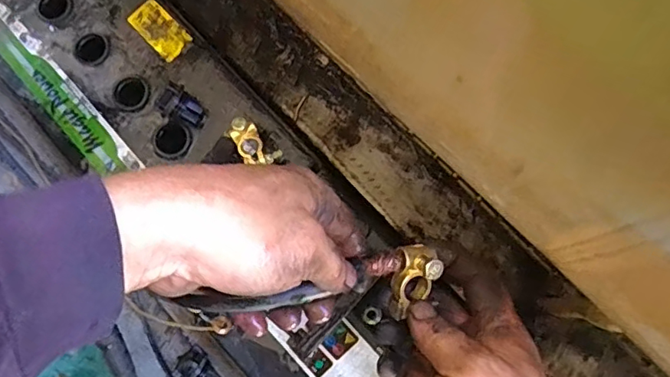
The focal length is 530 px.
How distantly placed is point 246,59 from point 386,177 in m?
0.195

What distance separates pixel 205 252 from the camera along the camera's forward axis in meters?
0.224

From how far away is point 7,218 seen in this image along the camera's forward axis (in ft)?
0.626

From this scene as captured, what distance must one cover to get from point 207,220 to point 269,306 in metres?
0.099

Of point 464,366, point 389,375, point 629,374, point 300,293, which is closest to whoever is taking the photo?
point 464,366

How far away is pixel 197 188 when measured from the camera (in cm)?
22.5

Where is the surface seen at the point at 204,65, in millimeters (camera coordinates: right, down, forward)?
(-119, -112, 485)

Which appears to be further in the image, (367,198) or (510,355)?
(367,198)

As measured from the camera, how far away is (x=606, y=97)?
2.016 ft

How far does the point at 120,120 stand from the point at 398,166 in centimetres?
26.6

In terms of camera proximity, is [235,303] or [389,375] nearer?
[235,303]

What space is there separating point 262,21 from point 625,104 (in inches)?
16.51

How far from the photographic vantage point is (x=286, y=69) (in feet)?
1.823

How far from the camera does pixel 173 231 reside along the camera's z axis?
217mm

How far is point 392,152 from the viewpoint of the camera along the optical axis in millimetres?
534

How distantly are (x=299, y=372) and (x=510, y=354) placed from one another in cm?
19.9

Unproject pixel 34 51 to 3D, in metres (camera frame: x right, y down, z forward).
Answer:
(-0.287, -0.130, 0.507)

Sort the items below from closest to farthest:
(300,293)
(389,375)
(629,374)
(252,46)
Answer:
(300,293), (389,375), (629,374), (252,46)

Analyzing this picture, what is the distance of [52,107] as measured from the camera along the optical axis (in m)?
0.496

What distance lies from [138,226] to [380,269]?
155 mm

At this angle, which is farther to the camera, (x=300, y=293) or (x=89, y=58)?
(x=89, y=58)

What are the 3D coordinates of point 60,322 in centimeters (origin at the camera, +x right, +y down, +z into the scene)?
(-10.6, 5.2, 20.5)

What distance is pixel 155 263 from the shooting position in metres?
0.225
